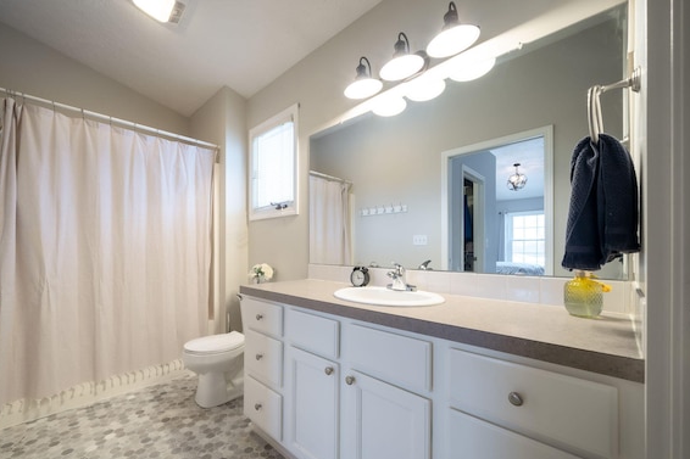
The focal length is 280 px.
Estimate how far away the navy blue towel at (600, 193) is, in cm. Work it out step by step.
Edge pixels: (607, 133), (594, 271)
Actual size: about 34.4 cm
Size in the image = sqrt((607 - 594)^2 + (271 - 133)^2) = 139 px
Depth = focal length * actual size / size in the image = 280 * 34.4 / 139 = 69.3 cm
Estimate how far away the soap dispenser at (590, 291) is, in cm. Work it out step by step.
Edge pixels: (563, 289), (611, 289)
Actual size: about 14.8 cm
Size in the image = 611 - 563 = 48 px
Depth = focal length * actual size / size in the image = 280 * 14.8 / 48 = 86.3 cm
